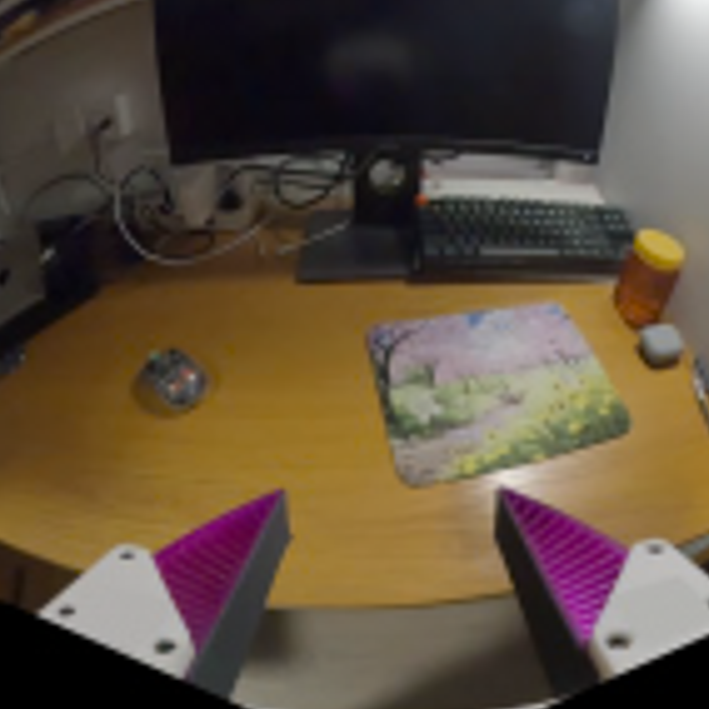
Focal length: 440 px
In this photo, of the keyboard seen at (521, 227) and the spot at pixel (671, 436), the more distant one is the keyboard seen at (521, 227).
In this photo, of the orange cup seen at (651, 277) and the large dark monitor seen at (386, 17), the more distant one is the orange cup.
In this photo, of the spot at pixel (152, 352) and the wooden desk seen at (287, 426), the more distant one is the spot at pixel (152, 352).
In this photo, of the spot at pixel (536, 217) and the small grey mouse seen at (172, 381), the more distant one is the spot at pixel (536, 217).
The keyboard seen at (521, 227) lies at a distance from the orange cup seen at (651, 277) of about 20.2 centimetres.
